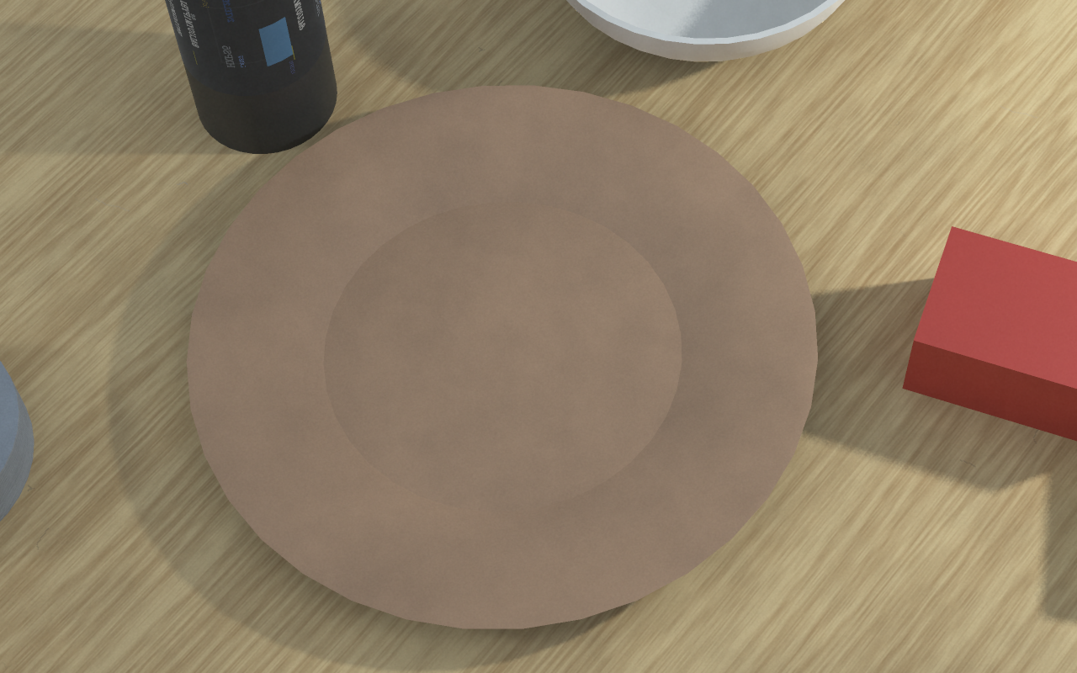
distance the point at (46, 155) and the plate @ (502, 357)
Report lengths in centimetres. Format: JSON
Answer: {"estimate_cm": 21.9}
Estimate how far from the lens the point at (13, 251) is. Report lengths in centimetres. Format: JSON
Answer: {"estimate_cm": 85.5}
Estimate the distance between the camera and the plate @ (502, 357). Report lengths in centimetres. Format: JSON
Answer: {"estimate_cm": 81.7}
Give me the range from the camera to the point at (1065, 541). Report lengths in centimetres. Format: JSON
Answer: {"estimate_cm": 77.3}
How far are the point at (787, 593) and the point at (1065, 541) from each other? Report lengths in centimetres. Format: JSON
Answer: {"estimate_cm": 10.5}
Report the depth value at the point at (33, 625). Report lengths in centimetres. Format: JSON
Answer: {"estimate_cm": 77.0}
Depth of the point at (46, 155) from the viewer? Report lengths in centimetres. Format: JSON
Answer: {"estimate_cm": 87.9}
